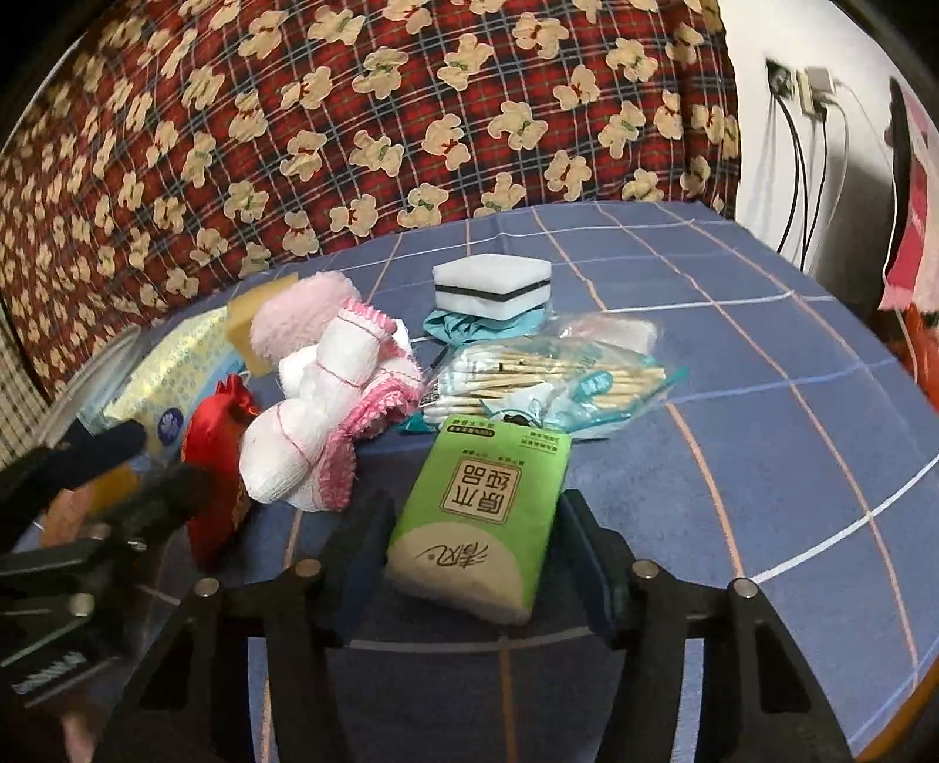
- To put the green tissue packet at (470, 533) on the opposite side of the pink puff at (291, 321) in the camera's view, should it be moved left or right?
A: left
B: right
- A
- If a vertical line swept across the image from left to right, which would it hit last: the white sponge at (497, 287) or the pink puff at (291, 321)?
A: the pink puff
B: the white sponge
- B
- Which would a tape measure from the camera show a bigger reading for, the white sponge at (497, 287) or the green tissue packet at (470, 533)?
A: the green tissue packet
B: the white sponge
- B
